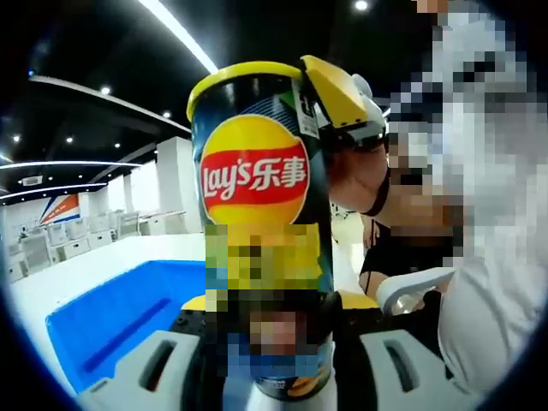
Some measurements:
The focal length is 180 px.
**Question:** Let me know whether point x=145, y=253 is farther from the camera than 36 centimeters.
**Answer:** yes

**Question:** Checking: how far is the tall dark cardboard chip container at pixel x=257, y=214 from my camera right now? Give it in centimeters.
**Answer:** It's roughly 6.4 centimeters from the lens.

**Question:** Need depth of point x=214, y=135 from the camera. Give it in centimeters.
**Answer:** I'd estimate 6.3 centimeters.

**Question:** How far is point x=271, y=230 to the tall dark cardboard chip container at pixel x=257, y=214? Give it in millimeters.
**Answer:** My estimate is 8 millimeters.

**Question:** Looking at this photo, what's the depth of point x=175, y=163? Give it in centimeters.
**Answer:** Its depth is about 352.9 centimeters.

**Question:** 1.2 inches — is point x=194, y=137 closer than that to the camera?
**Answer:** no

